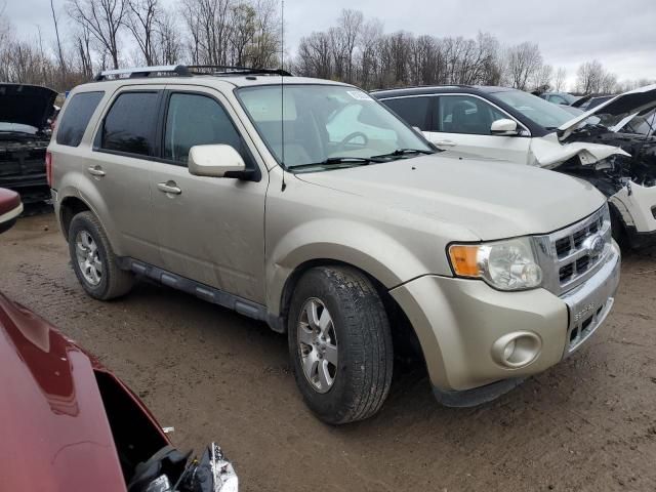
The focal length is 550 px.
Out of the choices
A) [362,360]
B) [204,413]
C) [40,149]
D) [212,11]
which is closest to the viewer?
[362,360]

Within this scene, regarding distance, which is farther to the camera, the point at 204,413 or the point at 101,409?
the point at 204,413

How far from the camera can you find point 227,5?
28.8ft

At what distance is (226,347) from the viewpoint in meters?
4.01

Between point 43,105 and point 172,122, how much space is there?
603 cm

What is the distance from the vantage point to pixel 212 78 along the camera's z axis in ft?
12.3

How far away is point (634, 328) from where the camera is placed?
163 inches

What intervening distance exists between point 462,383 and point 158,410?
177cm

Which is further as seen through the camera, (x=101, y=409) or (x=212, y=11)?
(x=212, y=11)

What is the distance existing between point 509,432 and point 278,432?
124 centimetres

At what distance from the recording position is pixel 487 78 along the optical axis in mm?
59250

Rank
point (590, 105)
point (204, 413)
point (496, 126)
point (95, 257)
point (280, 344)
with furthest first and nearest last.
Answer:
point (590, 105) → point (496, 126) → point (95, 257) → point (280, 344) → point (204, 413)

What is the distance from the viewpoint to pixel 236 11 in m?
6.76

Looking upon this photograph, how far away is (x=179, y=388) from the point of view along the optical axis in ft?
11.4

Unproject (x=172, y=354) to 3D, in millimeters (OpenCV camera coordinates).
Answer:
(-1106, 770, 3947)

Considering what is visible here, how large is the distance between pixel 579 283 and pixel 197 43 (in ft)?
67.4

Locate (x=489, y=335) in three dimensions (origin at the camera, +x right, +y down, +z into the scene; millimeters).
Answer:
(700, 389, 2402)

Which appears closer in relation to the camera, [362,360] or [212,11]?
[362,360]

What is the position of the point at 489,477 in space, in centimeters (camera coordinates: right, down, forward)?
(76, 109, 261)

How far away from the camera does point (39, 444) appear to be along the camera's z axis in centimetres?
124

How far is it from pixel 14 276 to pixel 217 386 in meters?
3.58

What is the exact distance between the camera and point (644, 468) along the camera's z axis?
2609 millimetres

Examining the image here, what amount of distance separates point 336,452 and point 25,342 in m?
1.75
